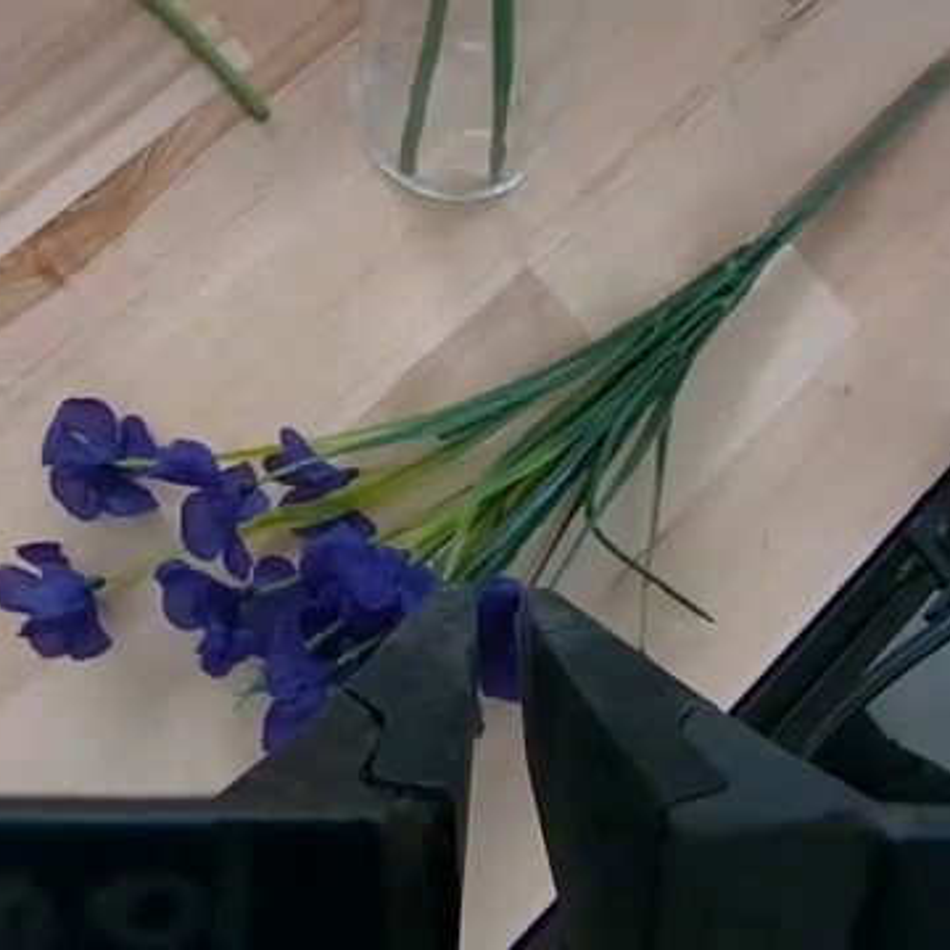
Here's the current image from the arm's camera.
Relative to the gripper, how far over to the left or right is the stem near (407, 167) in millimeters? Answer in a sentence.
Measured sideways from the fingers, the position of the stem near (407, 167) is 17 mm to the left.
Measured only along the gripper's pointing direction, how far away from the fingertips is the stem near (407, 167) in millimeters? Answer in a sentence.
Looking down the gripper's axis, the fingertips are behind the stem near (407, 167) by 163 mm.
